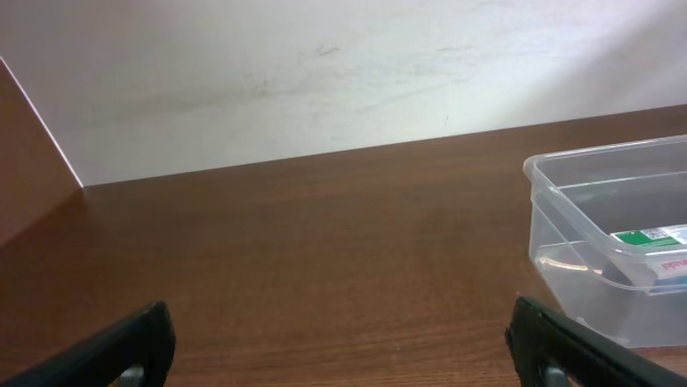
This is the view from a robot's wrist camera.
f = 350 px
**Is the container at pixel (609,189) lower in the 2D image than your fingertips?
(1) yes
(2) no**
2

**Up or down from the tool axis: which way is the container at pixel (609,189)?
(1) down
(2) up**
1

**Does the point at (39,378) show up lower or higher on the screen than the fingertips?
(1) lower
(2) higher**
1

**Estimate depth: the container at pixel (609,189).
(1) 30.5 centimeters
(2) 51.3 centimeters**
1

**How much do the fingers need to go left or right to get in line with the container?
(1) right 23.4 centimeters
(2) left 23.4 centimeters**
1

